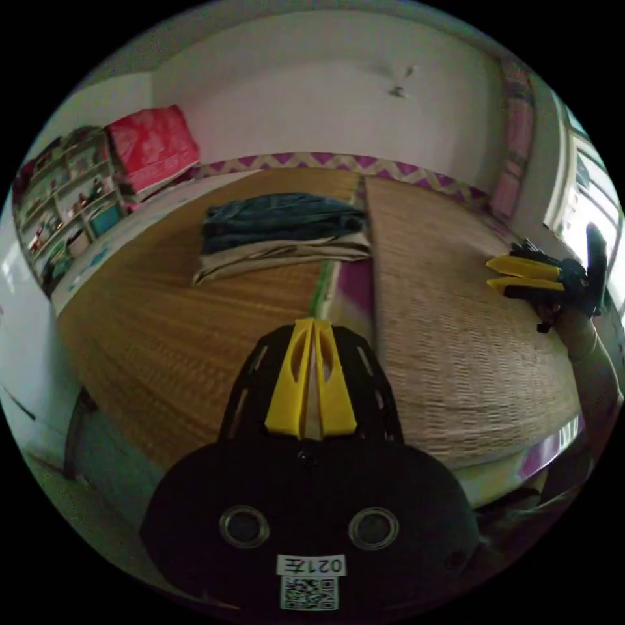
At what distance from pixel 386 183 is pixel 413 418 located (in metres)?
1.669

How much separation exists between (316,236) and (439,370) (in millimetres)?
402

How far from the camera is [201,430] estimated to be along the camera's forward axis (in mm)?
200

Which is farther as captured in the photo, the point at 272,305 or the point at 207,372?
the point at 272,305

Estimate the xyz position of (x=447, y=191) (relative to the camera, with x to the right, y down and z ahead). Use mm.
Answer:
(1380, -1343, 1357)

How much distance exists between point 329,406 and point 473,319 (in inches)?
18.14

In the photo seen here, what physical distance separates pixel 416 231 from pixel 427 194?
42.20 inches

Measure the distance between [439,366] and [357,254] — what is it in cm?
32.1

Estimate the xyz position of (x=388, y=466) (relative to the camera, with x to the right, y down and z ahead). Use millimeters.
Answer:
(22, 45, 43)

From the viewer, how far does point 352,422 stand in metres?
0.062

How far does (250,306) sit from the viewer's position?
34.1 centimetres

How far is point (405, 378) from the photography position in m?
0.263

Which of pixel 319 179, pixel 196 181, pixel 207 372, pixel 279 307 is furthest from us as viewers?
pixel 196 181

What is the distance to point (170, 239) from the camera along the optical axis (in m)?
0.565

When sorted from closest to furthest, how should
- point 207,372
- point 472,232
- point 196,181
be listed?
point 207,372, point 472,232, point 196,181

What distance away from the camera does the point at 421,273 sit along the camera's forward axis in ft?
1.426

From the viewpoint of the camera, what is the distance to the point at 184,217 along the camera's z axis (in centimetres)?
73.2

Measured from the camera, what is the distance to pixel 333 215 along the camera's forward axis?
1.506 feet

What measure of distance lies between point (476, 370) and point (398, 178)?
6.602ft

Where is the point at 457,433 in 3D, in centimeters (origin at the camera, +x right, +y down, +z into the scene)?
(21.8, 17.8, 20.0)

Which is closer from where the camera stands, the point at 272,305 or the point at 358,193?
the point at 272,305

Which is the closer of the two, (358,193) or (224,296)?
(224,296)

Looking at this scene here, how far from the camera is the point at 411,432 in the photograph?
0.689 feet
